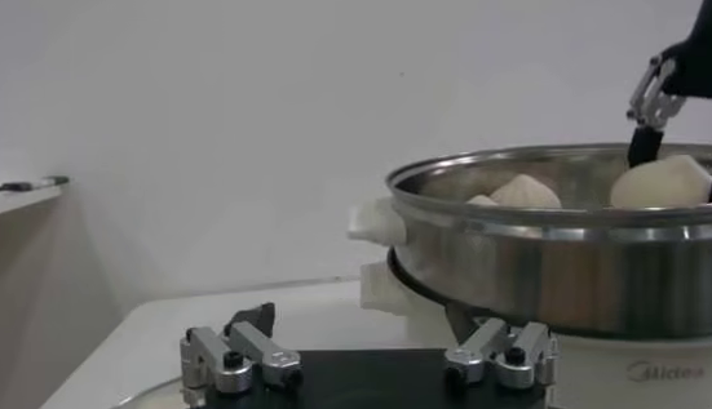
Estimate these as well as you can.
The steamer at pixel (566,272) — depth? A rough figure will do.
23 cm
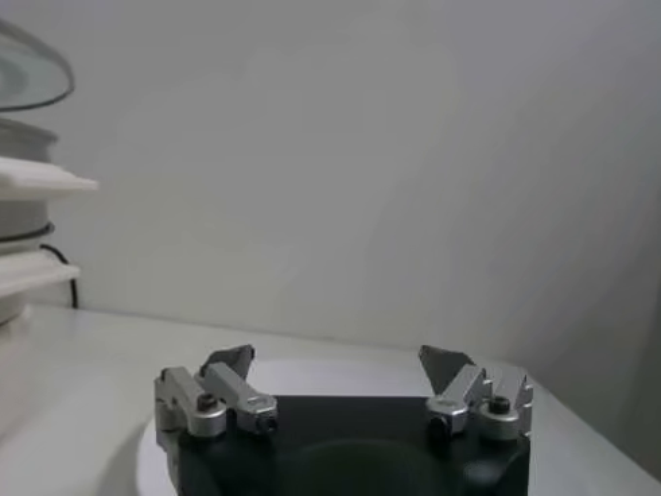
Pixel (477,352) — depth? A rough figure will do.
65 cm
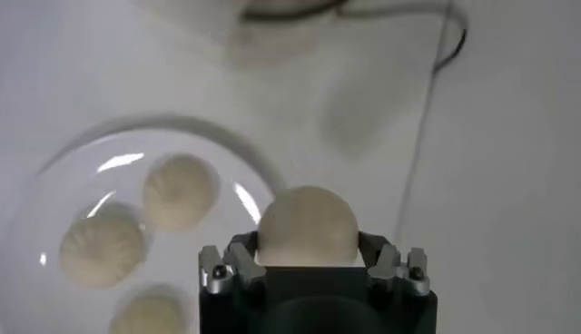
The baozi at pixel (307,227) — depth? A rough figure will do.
21 cm
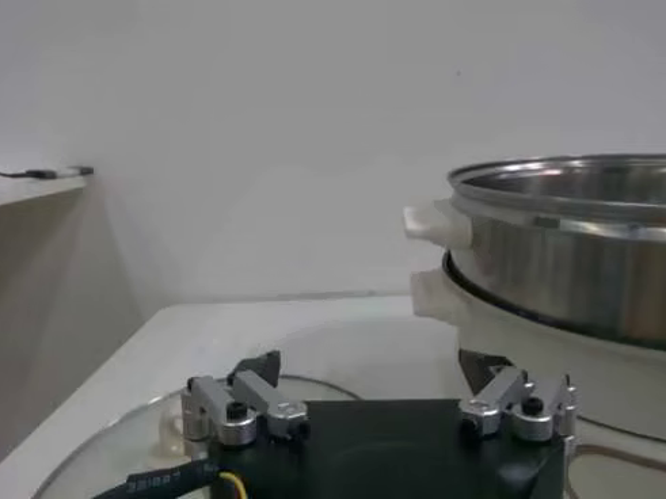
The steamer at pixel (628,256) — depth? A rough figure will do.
21 cm
